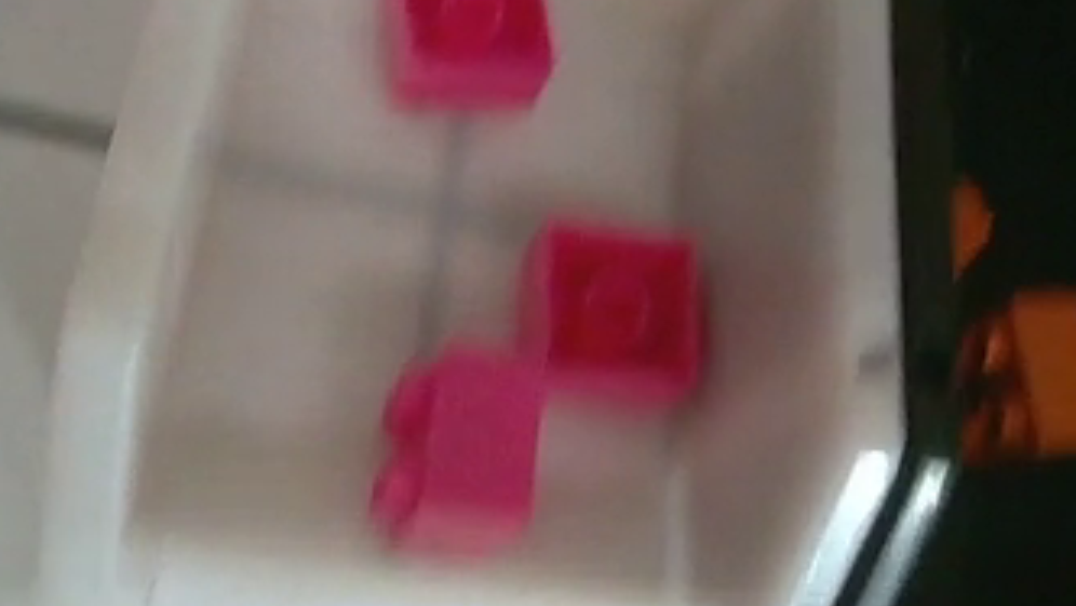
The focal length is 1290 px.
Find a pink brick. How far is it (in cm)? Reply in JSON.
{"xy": [452, 494], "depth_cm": 21.8}
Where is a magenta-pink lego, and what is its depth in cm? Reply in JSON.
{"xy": [468, 24], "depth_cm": 26.5}
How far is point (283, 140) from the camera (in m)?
0.265
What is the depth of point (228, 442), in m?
0.239
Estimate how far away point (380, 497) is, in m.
0.222
